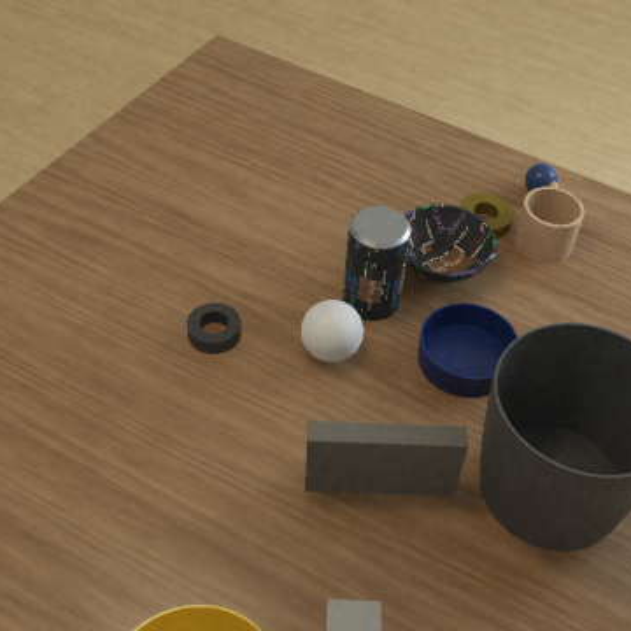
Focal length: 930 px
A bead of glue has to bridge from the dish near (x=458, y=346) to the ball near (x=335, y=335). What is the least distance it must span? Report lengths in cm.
6.2
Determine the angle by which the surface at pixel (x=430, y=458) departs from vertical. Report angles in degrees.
0
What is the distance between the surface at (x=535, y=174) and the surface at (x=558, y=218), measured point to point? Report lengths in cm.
7.0
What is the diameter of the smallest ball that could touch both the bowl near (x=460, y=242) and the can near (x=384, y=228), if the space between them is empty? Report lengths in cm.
1.2
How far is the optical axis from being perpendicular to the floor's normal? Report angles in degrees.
48
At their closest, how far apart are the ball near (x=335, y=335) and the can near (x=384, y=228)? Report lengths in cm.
2.2
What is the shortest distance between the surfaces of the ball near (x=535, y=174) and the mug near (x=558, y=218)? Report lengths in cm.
1.2
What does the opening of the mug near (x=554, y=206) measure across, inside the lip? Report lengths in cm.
6.5
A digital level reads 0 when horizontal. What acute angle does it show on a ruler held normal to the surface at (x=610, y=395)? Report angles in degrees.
5
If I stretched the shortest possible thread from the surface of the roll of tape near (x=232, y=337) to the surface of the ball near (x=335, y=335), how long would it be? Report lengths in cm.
6.7
